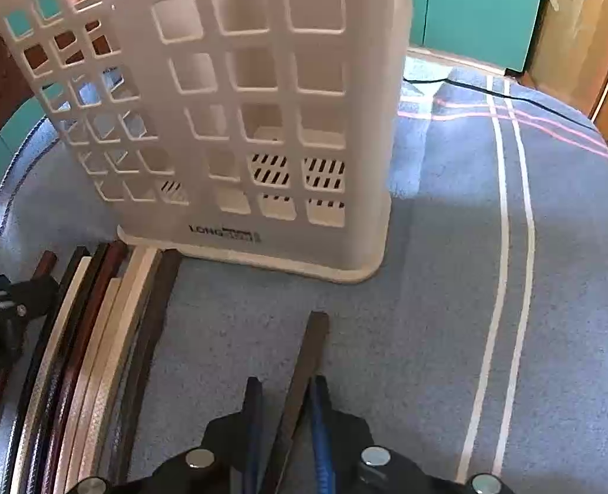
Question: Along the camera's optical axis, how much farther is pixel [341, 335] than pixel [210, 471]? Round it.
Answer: around 0.06 m

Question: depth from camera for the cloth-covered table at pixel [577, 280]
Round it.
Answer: around 0.13 m

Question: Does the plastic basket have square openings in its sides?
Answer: Yes, the plastic basket has square openings in its sides.

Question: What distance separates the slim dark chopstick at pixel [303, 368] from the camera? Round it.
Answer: around 0.12 m

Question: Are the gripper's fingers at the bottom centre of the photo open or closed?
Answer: The gripper is slightly open, with a narrow gap between its fingers.

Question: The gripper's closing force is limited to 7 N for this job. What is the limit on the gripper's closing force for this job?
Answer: 7 N

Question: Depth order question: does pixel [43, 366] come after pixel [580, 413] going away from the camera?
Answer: yes

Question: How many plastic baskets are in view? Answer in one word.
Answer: One

